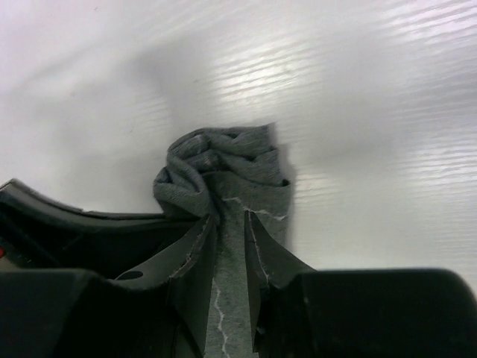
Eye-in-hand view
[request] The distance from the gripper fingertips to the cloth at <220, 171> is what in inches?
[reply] Approx. 2.0 inches.
